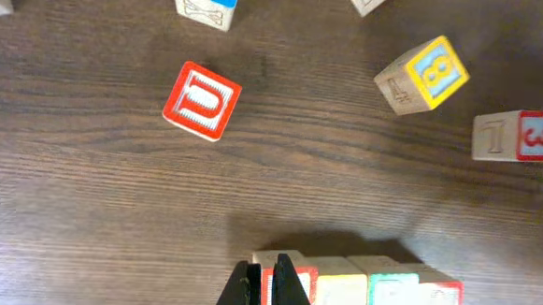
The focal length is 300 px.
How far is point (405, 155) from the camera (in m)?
0.201
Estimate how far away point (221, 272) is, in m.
0.184
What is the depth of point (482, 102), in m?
0.209
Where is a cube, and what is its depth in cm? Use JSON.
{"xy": [513, 134], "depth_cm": 18.0}
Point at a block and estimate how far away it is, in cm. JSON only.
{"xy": [424, 76], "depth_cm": 16.6}
